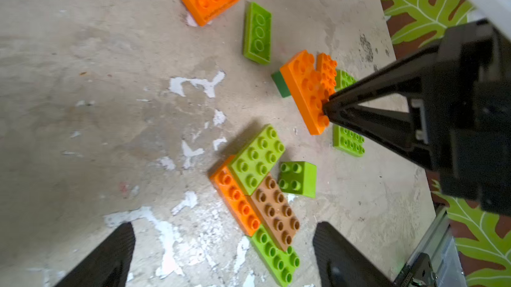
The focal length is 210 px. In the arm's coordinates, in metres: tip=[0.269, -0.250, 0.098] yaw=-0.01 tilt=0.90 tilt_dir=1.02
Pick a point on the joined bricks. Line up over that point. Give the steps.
Joined bricks: pixel (257, 158)
Spot straight below the gripper: (167, 210)
Error right in the picture: about 0.073 m
Error up in the picture: about 0.039 m
Picture right, in the arm's axes = (cos(yaw), sin(yaw)) = (cos(-0.01), sin(-0.01)) = (1.000, -0.010)
Picture up, in the arm's axes = (-sin(yaw), cos(yaw)) = (0.010, 1.000)
Move = error right * picture right + error up * picture up = 0.073 * (1.000, -0.010) + 0.039 * (0.010, 1.000) = (0.073, 0.038) m
Target = tip + move = (0.269, -0.250) + (0.073, 0.038) = (0.342, -0.212) m
Distance to move = sqrt(0.073^2 + 0.038^2) = 0.082 m
Lined up to begin with (within 0.02 m)? 0.082 >= 0.02, so no
